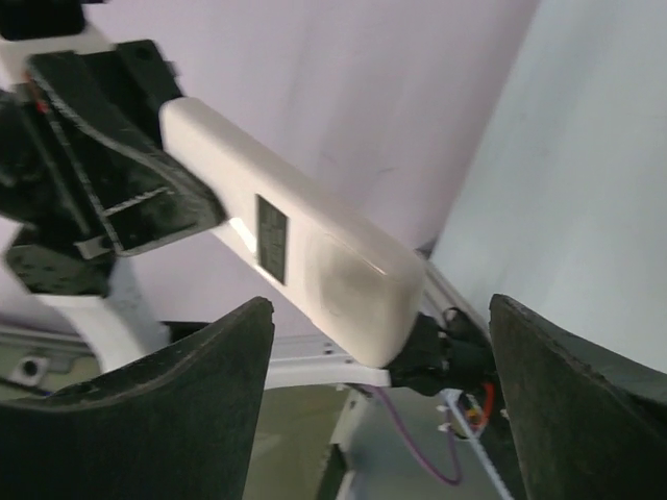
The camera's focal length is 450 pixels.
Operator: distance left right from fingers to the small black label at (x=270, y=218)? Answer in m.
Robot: 0.040 meters to the left.
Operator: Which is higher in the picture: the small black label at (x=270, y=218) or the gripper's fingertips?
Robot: The small black label at (x=270, y=218).
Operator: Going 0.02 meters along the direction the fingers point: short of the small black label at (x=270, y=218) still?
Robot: Yes.
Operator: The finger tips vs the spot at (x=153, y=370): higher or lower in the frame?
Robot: Higher.
